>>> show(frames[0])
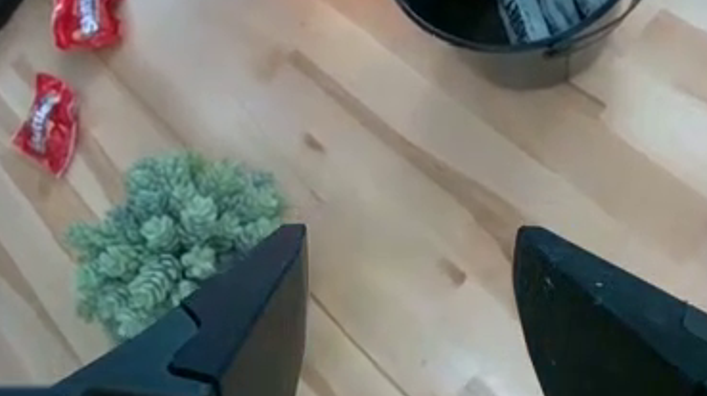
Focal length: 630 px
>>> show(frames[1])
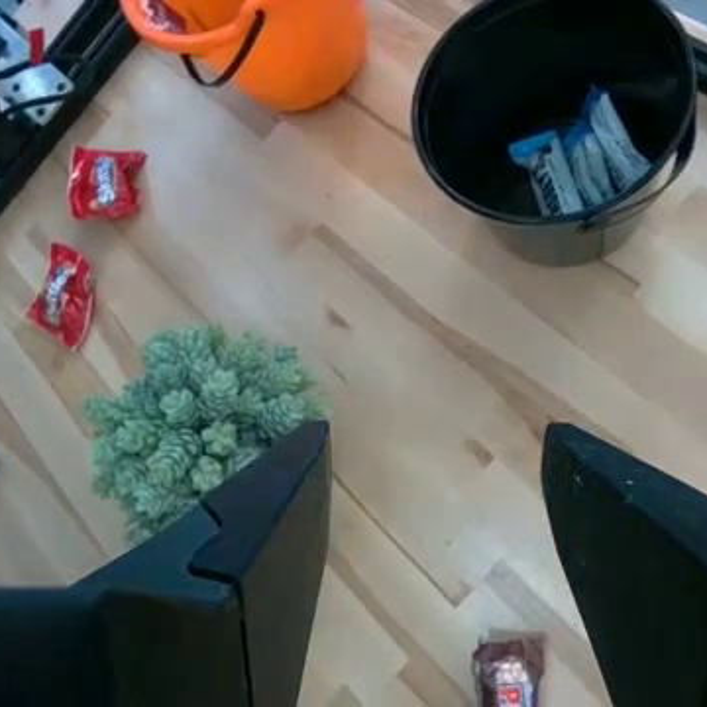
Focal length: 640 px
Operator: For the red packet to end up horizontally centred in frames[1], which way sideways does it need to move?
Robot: Right.
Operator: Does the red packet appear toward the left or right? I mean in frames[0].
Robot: Left.
